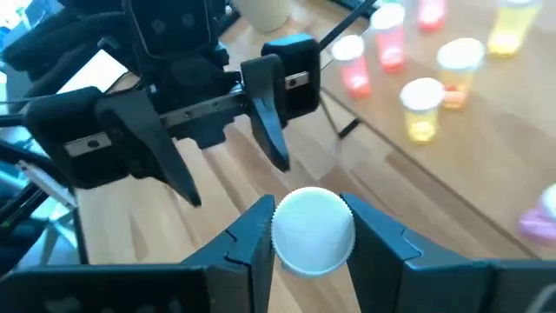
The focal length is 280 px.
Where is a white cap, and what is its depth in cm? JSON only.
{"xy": [314, 226], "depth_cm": 8.6}
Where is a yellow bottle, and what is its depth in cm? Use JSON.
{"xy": [508, 38], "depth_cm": 24.2}
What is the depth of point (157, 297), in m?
0.036
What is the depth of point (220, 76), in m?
0.188
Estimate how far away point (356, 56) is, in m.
0.243
